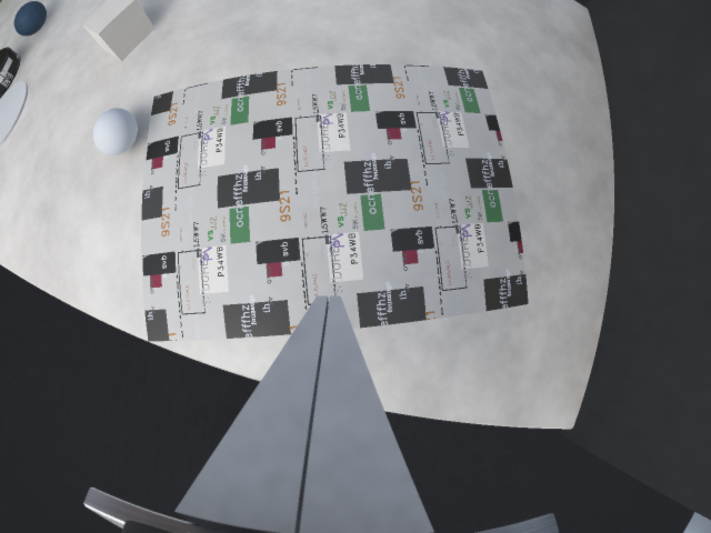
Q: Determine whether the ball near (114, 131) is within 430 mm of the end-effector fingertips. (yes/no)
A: Yes
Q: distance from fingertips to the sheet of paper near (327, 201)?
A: 105 mm
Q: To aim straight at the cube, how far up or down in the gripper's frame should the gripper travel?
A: Up: 184 mm
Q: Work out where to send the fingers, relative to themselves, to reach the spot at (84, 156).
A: Left: 239 mm / up: 63 mm / forward: 124 mm
